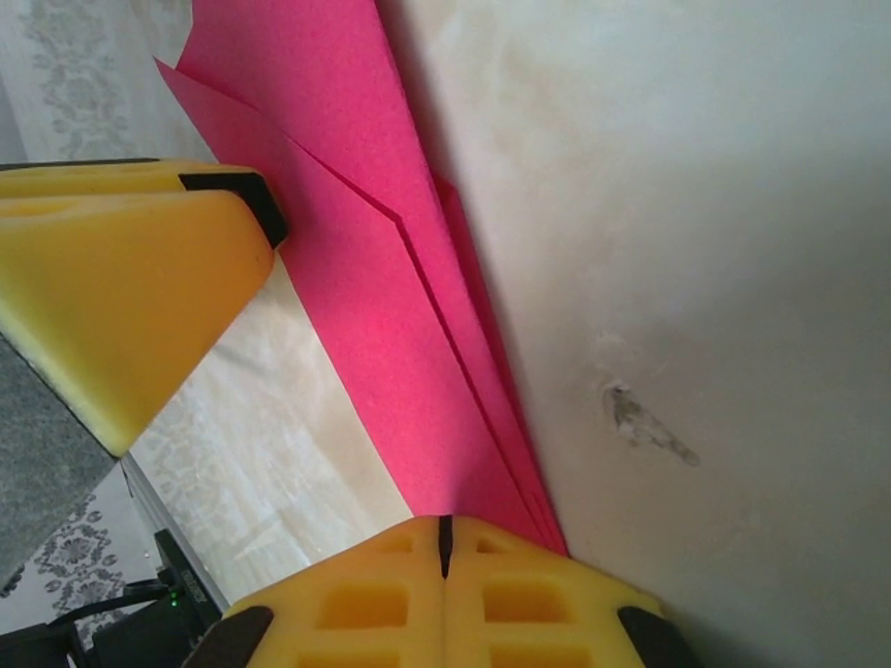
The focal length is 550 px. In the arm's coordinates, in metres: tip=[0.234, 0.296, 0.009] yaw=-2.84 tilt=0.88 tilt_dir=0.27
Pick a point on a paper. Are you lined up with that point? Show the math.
Paper: at (288, 86)
Where the gripper would land if lowered straight down: (464, 537)
Offset right in the picture ≈ -0.043 m
Offset up in the picture ≈ 0.071 m
Picture right, in the arm's axes = (cos(yaw), sin(yaw)) = (cos(-2.84), sin(-2.84)) = (-0.955, -0.297)
Picture up, in the arm's axes = (-sin(yaw), cos(yaw)) = (0.297, -0.955)
Move = offset right × picture right + offset up × picture up = -0.043 × (-0.955, -0.297) + 0.071 × (0.297, -0.955) = (0.062, -0.055) m
Target = tip + move = (0.234, 0.296) + (0.062, -0.055) = (0.296, 0.241) m
Length of the move = √(0.062² + (-0.055)²) = 0.083 m
Lined up (within 0.02 m)? 0.083 ≥ 0.02, so no
